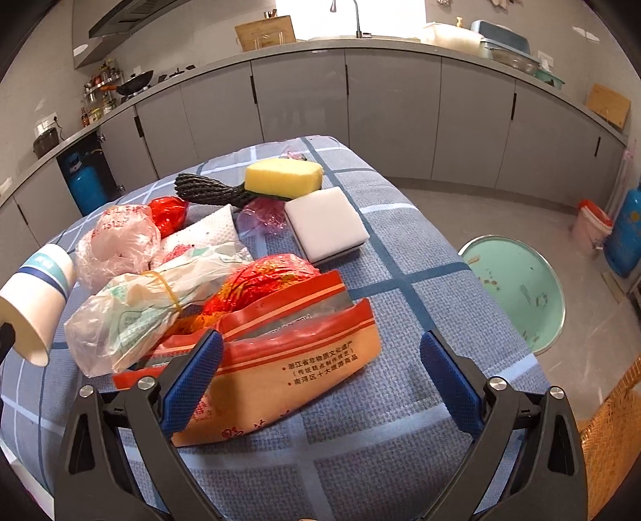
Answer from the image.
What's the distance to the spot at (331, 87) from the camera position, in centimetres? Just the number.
89
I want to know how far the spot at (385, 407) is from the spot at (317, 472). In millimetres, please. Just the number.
55
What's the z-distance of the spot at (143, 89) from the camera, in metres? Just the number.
0.97
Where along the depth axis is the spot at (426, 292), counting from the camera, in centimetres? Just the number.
18
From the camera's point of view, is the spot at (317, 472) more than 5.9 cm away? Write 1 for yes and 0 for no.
1
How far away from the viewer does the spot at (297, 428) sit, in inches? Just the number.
5
